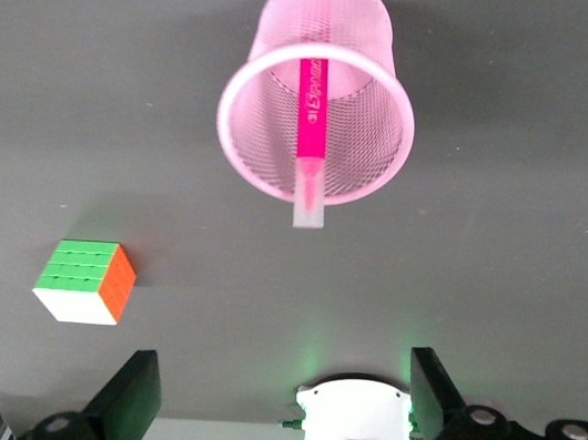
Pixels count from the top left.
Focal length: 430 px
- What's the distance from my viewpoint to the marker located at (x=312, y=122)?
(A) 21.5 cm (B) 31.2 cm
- A
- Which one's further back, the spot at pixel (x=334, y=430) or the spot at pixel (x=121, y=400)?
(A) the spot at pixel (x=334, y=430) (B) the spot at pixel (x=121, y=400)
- A
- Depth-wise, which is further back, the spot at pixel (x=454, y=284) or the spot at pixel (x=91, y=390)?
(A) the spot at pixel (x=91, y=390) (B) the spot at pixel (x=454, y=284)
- A
